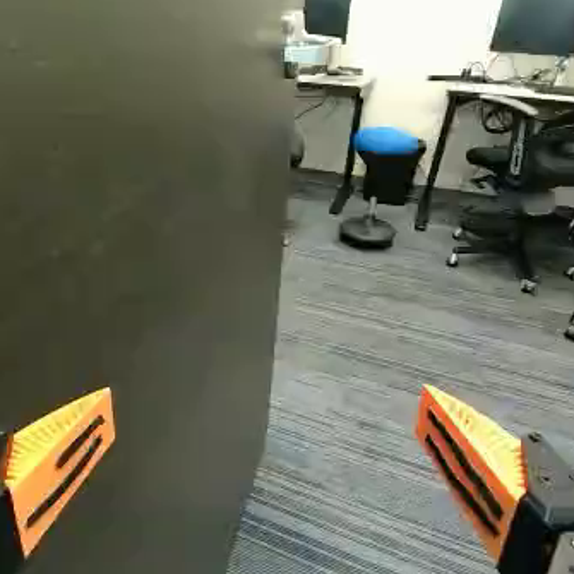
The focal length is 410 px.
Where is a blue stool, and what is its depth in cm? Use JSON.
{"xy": [389, 151], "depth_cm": 196.8}
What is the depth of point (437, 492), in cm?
111.6
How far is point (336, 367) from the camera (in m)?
1.511
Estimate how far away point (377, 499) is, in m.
1.095
